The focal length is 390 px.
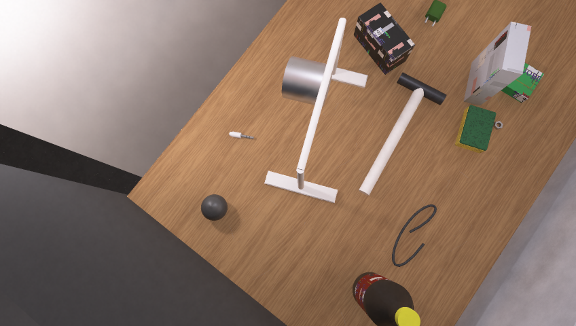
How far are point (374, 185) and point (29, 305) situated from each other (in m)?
0.67

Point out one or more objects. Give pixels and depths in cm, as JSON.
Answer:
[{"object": "hammer", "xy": [401, 125], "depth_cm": 85.8}, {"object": "box", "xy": [498, 64], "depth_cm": 74.2}, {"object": "mug", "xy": [303, 80], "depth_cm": 70.5}]

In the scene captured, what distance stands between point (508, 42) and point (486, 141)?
0.695 ft

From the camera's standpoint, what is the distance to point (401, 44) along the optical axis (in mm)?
835

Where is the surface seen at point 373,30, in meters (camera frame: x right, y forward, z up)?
(0.187, 0.843, 0.288)

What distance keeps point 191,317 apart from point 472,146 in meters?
0.67

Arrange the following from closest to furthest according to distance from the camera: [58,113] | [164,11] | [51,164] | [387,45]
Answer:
[387,45], [58,113], [164,11], [51,164]

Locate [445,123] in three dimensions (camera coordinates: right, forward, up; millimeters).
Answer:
(359, 881, 90)

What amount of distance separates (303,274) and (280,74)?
1.508ft

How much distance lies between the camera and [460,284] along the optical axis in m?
0.81

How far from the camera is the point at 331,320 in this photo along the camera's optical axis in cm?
81.1

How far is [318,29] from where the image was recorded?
3.070 feet

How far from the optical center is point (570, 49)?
0.90 metres

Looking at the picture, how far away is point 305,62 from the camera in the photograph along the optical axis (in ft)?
2.35

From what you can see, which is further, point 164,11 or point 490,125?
point 164,11

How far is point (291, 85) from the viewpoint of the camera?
0.71 m

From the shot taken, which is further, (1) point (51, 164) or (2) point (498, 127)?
(1) point (51, 164)

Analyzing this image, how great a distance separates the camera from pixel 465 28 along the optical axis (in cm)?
92.3
